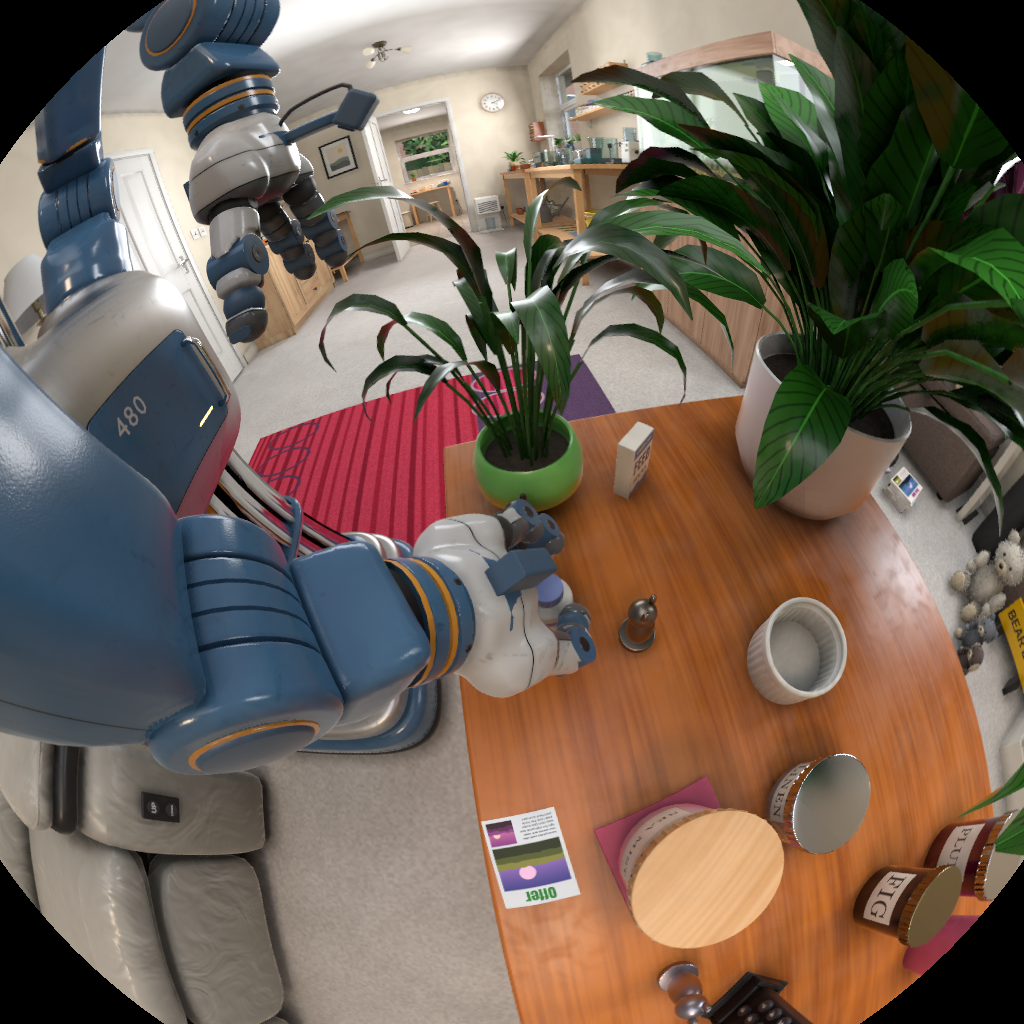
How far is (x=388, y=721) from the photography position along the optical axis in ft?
1.75

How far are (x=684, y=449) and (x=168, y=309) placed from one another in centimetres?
64.0

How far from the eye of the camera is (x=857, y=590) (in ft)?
0.92

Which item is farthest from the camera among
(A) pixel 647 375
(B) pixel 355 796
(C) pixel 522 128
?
(C) pixel 522 128

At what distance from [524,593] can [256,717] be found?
0.14 metres

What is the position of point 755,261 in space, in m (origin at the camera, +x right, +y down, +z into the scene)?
(0.126, -0.129, 0.133)

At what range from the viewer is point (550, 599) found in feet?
0.89

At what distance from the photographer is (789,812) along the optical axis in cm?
15.0

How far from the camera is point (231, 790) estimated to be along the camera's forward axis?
45.5cm

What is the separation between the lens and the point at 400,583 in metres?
0.14

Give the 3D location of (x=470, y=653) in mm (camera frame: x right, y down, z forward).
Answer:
(-19, 66, 164)

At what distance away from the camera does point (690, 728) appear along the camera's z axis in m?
0.25

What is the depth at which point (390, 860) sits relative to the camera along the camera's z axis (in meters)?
0.49

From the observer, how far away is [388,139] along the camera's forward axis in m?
4.51

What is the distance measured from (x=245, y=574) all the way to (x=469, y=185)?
17.712ft

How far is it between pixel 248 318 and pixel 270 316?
10.205 ft

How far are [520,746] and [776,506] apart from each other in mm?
379

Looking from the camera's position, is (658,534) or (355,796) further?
(355,796)

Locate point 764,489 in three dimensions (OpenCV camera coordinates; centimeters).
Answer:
(18.5, -1.7, 23.0)

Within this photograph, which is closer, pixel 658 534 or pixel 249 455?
pixel 658 534

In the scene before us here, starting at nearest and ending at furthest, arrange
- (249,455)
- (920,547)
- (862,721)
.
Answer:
(862,721)
(920,547)
(249,455)

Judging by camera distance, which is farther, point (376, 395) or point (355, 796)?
point (376, 395)

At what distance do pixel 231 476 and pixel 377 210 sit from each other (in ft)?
16.81
